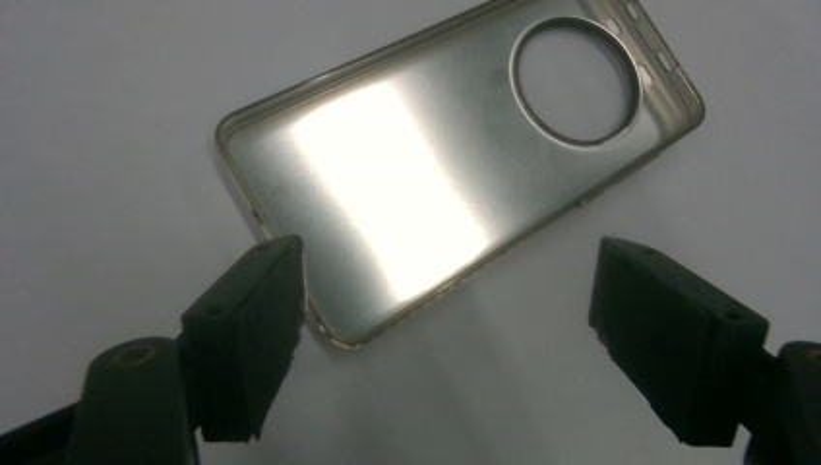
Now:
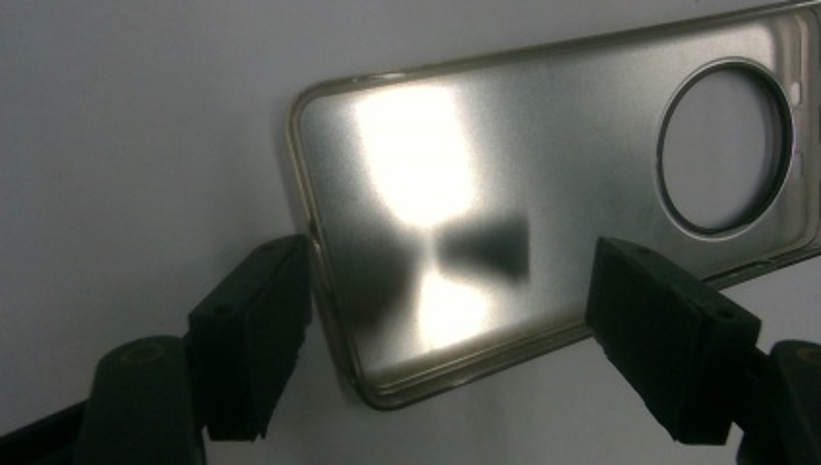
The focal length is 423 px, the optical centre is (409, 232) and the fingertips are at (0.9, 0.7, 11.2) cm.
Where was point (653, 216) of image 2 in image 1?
[538, 142]
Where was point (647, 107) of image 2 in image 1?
[495, 68]
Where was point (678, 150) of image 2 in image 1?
[538, 90]
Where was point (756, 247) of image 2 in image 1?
[645, 140]
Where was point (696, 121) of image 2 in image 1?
[542, 67]
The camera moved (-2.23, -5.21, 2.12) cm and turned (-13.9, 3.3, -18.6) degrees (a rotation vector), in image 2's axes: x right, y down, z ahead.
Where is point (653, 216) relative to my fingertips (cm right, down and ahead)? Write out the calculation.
In image 1: (538, 142)
Lens distortion: small
Without the rotation = (538, 142) rotated by (13.9, -3.3, 18.6) degrees = (560, 78)
Parallax in y = 78 - 216 = -138 px
Pixels from centre = 78 - 232 = -154 px
Depth = (focal length × move down - pixels from centre × move ahead) / parallax = (423 × (-5.21) - (-154) × 2.12) / (-138) = (-2203.83 - (-326.48)) / (-138) = -1877.35 / (-138) = 13.6 cm
Right of the camera = (x - centre x) × depth / focal length = (653 - 409) × 13.6 / 423 = 7.8 cm
Down from the camera = (y - centre y) × depth / focal length = (216 - 232) × 13.6 / 423 = -0.5 cm
From the fingertips = (right, down, depth) - fingertips = (7.8, -0.5, 13.6) - (0.9, 0.7, 11.2) = (6.9, -1.2, 2.4) cm
Would the fingertips close on that exact spot? no
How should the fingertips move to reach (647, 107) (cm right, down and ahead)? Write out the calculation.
In image 1: (495, 68)
Lens distortion: small
Without the rotation = (495, 68) rotated by (13.9, -3.3, 18.6) degrees = (550, -21)
Parallax in y = -21 - 107 = -128 px
Pixels from centre = -21 - 232 = -253 px
Depth = (focal length × move down - pixels from centre × move ahead) / parallax = (423 × (-5.21) - (-253) × 2.12) / (-128) = (-2203.83 - (-536.36)) / (-128) = -1667.47 / (-128) = 13.0 cm
Right of the camera = (x - centre x) × depth / focal length = (647 - 409) × 13.0 / 423 = 7.3 cm
Down from the camera = (y - centre y) × depth / focal length = (107 - 232) × 13.0 / 423 = -3.8 cm
From the fingertips = (right, down, depth) - fingertips = (7.3, -3.8, 13.0) - (0.9, 0.7, 11.2) = (6.4, -4.5, 1.8) cm
Would the fingertips close on that exact spot? no
